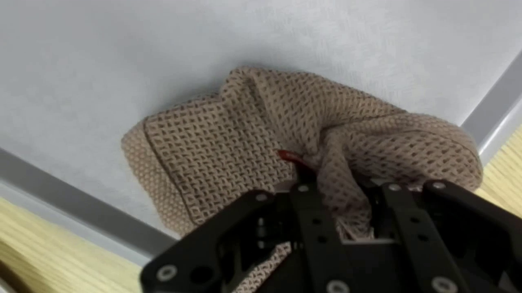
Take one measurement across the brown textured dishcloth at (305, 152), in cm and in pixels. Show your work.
Actual size ≈ 18.3 cm
Edges: (123, 150), (477, 154)
Size in the image = √((477 − 123)² + (154 − 150)²) = 354 px
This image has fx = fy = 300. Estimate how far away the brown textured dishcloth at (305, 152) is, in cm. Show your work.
Depth = focal length × actual size / size in the image = 300 × 18.3 / 354 = 15.5 cm
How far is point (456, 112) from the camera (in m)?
0.190
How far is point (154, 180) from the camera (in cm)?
16.9
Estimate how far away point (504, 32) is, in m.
0.177
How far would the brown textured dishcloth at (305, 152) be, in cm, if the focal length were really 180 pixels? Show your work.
Depth = focal length × actual size / size in the image = 180 × 18.3 / 354 = 9.3 cm
